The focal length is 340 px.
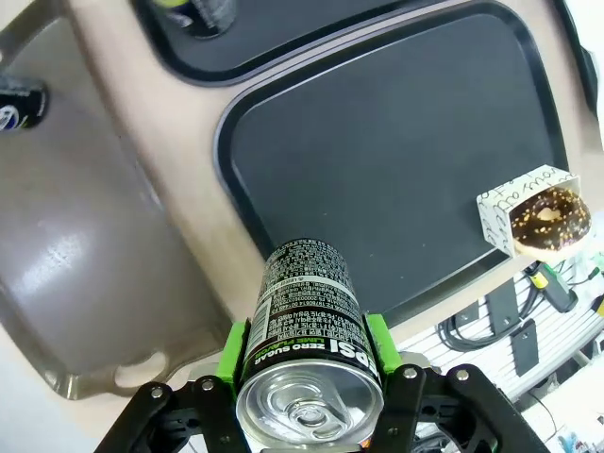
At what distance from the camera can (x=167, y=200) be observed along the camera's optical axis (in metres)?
0.282

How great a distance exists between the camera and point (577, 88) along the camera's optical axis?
28.4 cm

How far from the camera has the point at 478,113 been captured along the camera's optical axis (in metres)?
0.286

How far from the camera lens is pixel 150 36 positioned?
225 millimetres

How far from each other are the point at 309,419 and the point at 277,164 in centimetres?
22.3

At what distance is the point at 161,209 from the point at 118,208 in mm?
43

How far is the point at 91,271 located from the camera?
29.5cm

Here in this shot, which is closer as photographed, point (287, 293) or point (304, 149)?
point (287, 293)

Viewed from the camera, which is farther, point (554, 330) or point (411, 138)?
point (554, 330)

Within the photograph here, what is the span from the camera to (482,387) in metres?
0.085

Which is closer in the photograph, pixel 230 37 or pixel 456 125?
pixel 230 37

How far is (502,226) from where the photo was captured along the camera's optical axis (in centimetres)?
28.5

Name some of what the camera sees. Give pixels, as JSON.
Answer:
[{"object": "can", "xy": [19, 99]}]

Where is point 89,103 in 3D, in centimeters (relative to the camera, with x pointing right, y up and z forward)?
(-19.4, 12.4, 23.9)

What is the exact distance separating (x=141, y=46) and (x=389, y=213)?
10.67 inches

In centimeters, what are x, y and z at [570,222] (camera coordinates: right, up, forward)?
(23.7, 1.9, 24.4)

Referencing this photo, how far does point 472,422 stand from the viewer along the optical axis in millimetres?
82

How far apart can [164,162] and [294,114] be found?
0.119 metres
